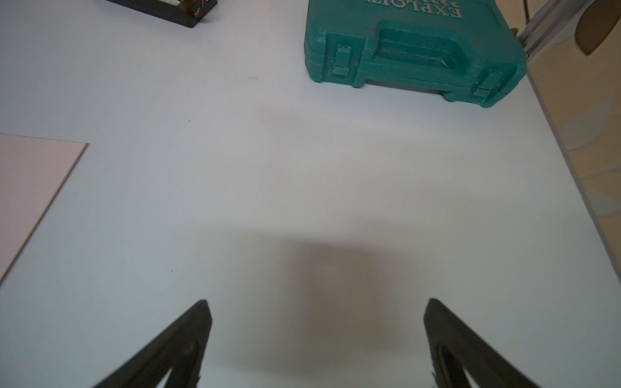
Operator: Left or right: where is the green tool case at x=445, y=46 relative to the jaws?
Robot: right
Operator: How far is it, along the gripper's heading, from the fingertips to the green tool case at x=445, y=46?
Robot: approx. 22.3 centimeters
